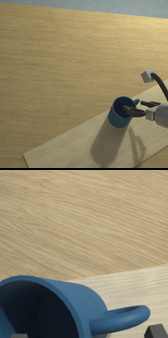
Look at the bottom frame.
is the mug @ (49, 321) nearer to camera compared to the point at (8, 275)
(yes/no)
yes
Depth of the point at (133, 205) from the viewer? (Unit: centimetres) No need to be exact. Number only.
19
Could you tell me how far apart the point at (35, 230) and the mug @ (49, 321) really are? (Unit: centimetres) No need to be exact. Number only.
11
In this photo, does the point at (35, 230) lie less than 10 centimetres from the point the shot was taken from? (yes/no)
no
